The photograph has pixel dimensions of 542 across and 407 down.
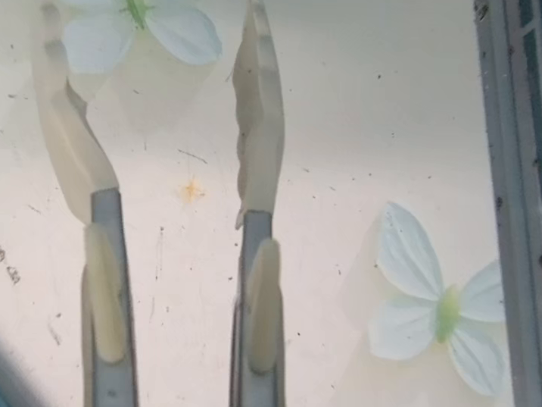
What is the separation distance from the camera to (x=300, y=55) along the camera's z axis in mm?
322

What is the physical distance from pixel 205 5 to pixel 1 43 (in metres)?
0.115

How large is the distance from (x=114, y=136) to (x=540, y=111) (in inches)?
12.07

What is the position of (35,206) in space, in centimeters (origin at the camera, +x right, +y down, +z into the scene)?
(-12.3, 0.2, 25.2)

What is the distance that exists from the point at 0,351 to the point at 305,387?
0.161m

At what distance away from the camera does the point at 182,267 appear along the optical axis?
270 mm

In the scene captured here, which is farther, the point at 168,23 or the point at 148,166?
the point at 168,23

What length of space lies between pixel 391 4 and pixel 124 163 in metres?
0.189

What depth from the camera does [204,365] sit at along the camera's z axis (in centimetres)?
26.1

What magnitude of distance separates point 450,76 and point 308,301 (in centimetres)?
16.0

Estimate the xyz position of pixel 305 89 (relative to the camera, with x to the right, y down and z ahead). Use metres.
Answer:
(0.017, -0.059, 0.318)

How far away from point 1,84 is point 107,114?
2.26 inches

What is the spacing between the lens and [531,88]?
428 millimetres

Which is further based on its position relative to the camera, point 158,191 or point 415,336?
point 415,336

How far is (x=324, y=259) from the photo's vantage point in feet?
0.975

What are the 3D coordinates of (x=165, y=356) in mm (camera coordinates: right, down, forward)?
(-55, 76, 255)

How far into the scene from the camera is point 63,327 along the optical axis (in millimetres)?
241

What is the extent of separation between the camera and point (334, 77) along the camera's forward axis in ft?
1.070

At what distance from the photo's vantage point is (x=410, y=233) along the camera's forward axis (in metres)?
0.318

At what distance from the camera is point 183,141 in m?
0.287
